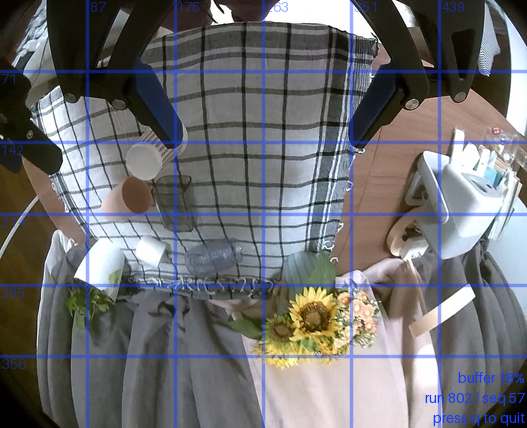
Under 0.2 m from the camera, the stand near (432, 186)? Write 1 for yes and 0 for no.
0

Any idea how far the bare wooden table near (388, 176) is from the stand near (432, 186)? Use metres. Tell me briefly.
approx 0.100 m

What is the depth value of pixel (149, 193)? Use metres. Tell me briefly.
Somewhere near 0.347 m.

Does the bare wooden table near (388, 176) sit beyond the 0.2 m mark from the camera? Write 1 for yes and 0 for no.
1

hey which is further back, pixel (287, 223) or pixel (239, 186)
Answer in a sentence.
It's pixel (287, 223).

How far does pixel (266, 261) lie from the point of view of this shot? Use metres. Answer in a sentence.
The camera is 0.508 m from pixel (266, 261).

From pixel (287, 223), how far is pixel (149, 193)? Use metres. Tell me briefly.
approx 0.287 m

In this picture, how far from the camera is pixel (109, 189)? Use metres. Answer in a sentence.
I'd say 0.344 m.

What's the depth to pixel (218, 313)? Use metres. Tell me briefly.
About 0.565 m from the camera.

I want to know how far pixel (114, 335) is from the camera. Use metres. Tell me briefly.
Somewhere near 0.384 m.

